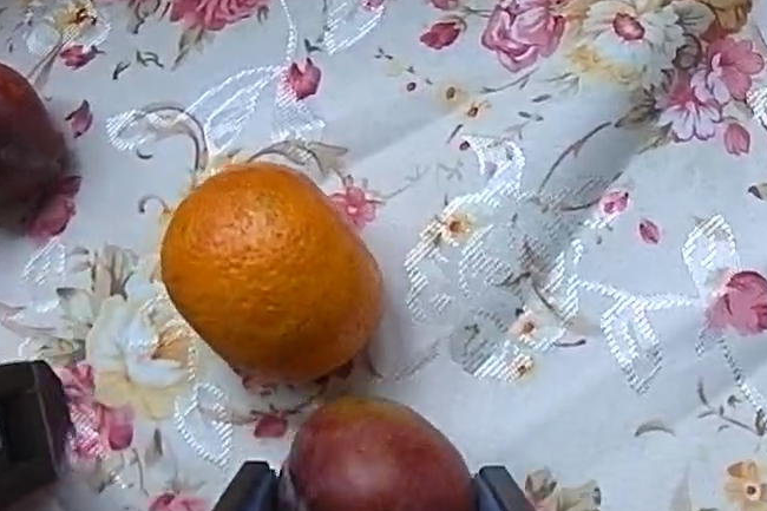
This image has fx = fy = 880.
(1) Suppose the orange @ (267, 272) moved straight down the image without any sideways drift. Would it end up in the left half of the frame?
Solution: yes
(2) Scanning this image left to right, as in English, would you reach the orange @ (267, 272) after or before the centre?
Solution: before
